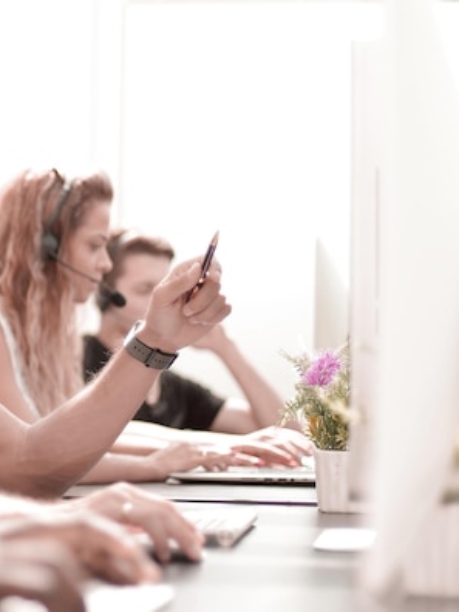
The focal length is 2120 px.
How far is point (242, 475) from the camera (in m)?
2.792
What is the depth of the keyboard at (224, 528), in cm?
210.9
